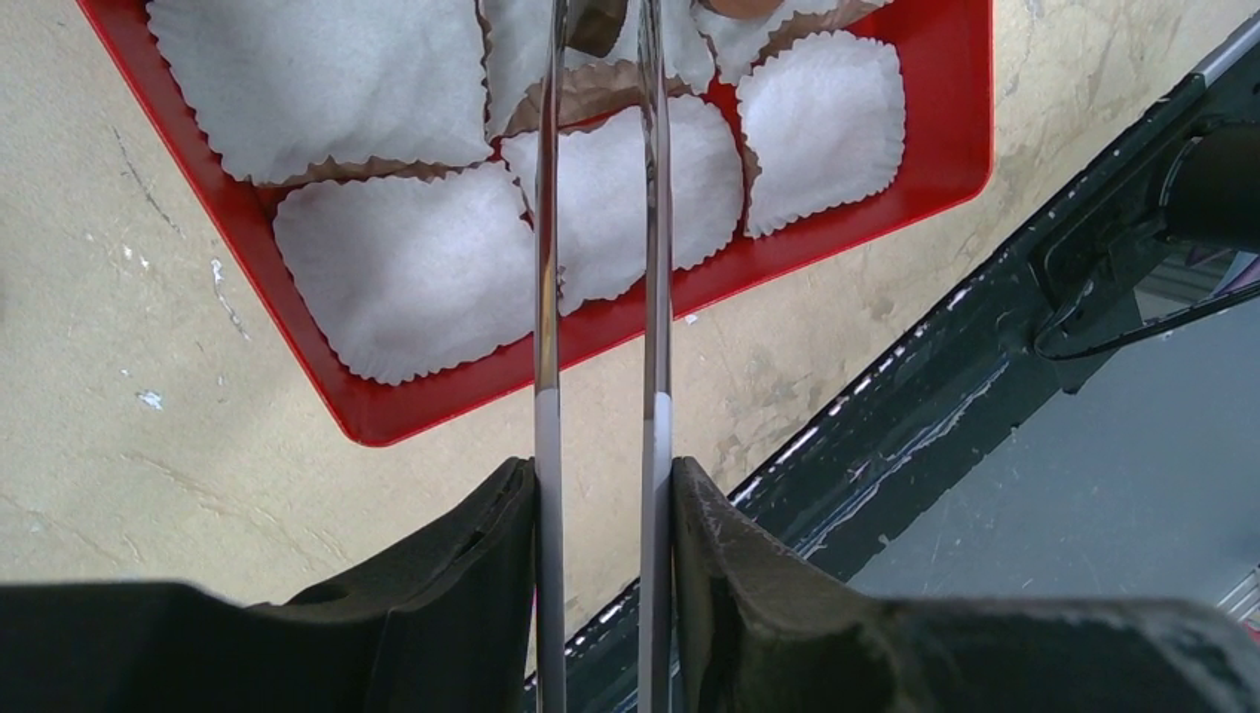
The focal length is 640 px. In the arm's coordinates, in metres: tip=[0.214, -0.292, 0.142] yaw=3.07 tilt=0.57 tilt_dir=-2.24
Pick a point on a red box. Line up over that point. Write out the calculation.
Red box: at (938, 30)
Spot straight below the gripper: (520, 328)
Gap right in the picture ≈ 0.156 m
Gap up in the picture ≈ 0.107 m
Picture right, in the arm's axes = (cos(yaw), sin(yaw)) = (cos(3.07), sin(3.07)) = (-0.997, 0.072)
Picture up, in the arm's axes = (-sin(yaw), cos(yaw)) = (-0.072, -0.997)
Move = gap right * picture right + gap up * picture up = 0.156 * (-0.997, 0.072) + 0.107 * (-0.072, -0.997) = (-0.163, -0.095) m
Target = tip + move = (0.214, -0.292) + (-0.163, -0.095) = (0.051, -0.387) m
Distance to move = sqrt((-0.163)^2 + (-0.095)^2) = 0.189 m
Lined up already (within 0.02 m)? 0.189 >= 0.02, so no
